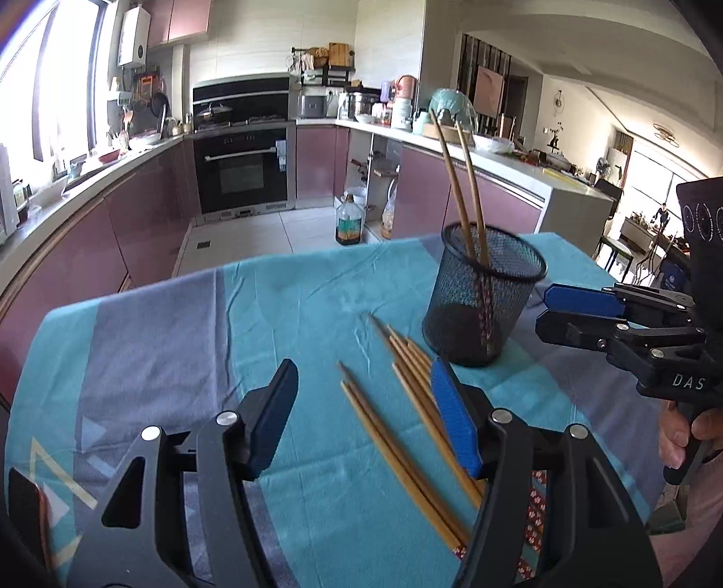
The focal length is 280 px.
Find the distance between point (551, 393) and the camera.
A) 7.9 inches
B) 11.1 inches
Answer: A)
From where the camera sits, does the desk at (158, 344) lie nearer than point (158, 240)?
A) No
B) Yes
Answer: B)
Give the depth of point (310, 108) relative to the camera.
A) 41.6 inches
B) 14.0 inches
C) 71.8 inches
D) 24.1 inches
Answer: C)
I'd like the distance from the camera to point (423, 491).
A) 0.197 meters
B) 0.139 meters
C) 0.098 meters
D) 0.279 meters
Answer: B)
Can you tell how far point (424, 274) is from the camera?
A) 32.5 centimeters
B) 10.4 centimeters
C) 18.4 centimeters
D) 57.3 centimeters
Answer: A)
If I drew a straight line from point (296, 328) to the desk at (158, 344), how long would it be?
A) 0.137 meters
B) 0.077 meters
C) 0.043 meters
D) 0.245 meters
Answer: A)
